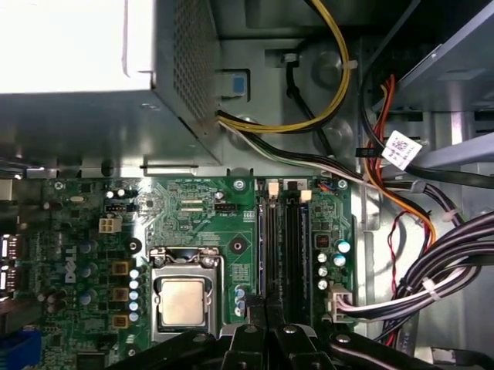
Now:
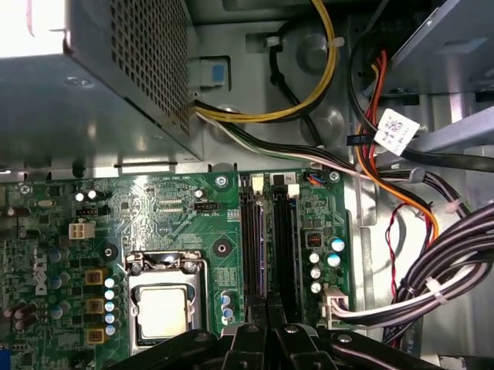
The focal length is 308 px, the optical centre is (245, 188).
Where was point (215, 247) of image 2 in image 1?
[231, 245]
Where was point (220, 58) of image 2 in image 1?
[241, 71]
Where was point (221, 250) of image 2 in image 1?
[237, 247]
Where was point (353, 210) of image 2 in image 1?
[358, 215]
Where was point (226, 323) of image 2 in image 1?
[238, 314]
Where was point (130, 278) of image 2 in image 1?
[153, 270]
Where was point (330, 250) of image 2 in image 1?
[336, 251]
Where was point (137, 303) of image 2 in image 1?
[158, 293]
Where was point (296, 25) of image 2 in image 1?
[312, 42]
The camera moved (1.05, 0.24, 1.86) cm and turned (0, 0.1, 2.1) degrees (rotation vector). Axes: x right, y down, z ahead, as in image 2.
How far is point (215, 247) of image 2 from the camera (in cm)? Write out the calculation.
In image 1: (231, 245)
Lens distortion: small
With the camera's turn undone = (231, 245) rotated by (0, -0.1, -2.1) degrees = (233, 245)
Shift in x = 233 - 215 = 18 px
Pixels from centre = 233 - 245 = -12 px
Depth = (focal length * move right - pixels from centre * move ahead) / shift = (308 * 1.05 - (-12) * 1.86) / 18 = (323.4 - (-22.32)) / 18 = 345.72 / 18 = 19.2 cm
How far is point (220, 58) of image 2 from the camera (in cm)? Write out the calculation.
In image 1: (241, 71)
Lens distortion: small
With the camera's turn undone = (241, 71) rotated by (0, -0.1, -2.1) degrees = (236, 71)
Shift in x = 236 - 220 = 16 px
Pixels from centre = 236 - 245 = -9 px
Depth = (focal length * move right - pixels from centre * move ahead) / shift = (308 * 1.05 - (-9) * 1.86) / 16 = (323.4 - (-16.74)) / 16 = 340.14 / 16 = 21.3 cm
